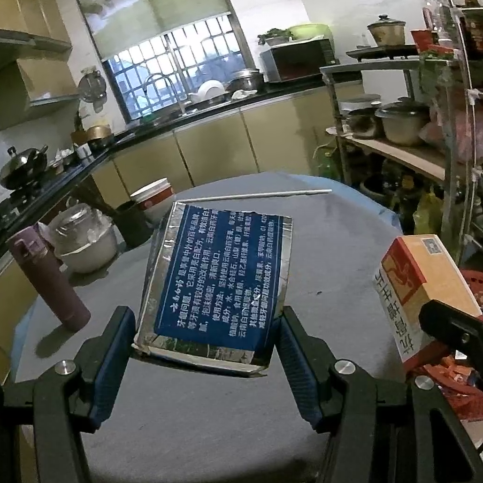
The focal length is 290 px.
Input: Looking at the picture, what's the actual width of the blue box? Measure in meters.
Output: around 0.055 metres
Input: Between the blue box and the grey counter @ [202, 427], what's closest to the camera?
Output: the blue box
